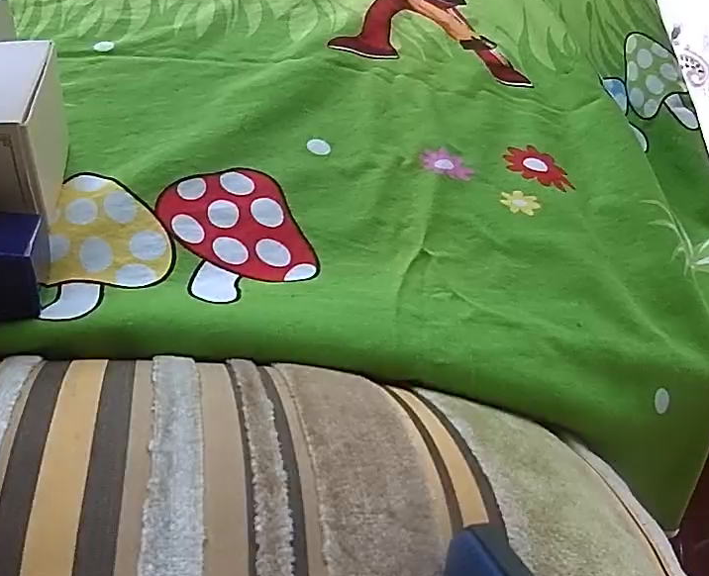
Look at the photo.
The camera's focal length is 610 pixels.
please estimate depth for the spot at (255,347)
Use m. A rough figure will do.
Depth: 0.18 meters.
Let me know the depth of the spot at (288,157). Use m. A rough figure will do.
Around 0.24 meters.
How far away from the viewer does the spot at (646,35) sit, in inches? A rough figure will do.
The depth is 13 inches.
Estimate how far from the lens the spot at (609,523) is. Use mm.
Approximately 144 millimeters.
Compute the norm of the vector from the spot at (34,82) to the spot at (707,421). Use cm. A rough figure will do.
The distance is about 30 centimeters.
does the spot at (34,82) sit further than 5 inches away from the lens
yes
